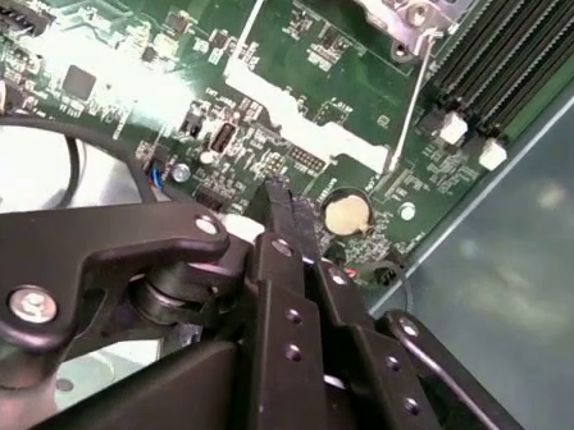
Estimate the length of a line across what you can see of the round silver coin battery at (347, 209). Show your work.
Real size ≈ 2.2 cm
Edges: (347, 188), (347, 237)
Size in pixels = 237 - 188 = 49 px
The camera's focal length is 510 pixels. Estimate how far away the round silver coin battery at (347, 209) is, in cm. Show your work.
Distance = focal length · real size / size in pixels = 510 · 2.2 / 49 = 22.9 cm
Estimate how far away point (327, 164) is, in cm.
21.5
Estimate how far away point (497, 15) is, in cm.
18.0
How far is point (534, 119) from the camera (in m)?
0.202
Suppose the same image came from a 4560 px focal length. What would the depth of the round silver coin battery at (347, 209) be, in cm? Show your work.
Distance = focal length · real size / size in pixels = 4560 · 2.2 / 49 = 204.7 cm
